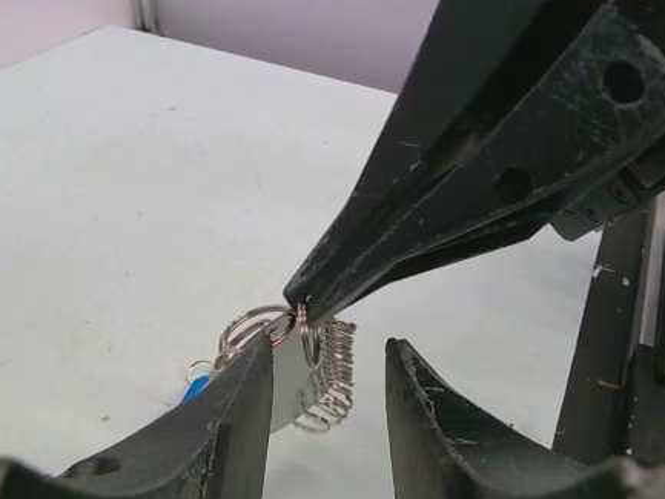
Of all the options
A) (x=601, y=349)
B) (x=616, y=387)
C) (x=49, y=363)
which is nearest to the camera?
(x=49, y=363)

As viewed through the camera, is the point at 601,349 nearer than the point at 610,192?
No

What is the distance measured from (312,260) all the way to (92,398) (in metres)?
0.259

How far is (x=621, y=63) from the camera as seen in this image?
10.2 cm

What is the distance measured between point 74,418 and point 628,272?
17.55 inches

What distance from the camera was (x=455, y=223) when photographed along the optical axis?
0.140 m

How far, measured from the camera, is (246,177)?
0.574 meters

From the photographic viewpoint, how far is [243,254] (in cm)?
48.3

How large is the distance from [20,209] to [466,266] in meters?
0.378

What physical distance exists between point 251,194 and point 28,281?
0.200m

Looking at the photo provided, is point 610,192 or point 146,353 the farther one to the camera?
point 146,353

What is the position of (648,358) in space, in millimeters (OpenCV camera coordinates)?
(222, 76, 412)

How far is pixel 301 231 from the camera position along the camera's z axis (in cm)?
51.2

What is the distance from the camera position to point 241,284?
454 millimetres

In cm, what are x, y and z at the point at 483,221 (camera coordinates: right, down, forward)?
(3.4, -0.6, 13.7)

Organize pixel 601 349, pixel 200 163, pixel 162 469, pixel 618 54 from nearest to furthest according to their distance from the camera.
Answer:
pixel 162 469 < pixel 618 54 < pixel 601 349 < pixel 200 163

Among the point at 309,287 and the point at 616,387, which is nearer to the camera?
the point at 309,287

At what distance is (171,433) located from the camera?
0.295 ft

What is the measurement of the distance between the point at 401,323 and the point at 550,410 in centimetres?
11.7

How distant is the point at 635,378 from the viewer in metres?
0.399

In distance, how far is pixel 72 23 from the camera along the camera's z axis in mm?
807

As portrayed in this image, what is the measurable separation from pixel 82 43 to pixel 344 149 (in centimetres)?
42.3

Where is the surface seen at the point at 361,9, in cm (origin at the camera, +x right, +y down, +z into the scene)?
(3.7, -30.3, 78.0)
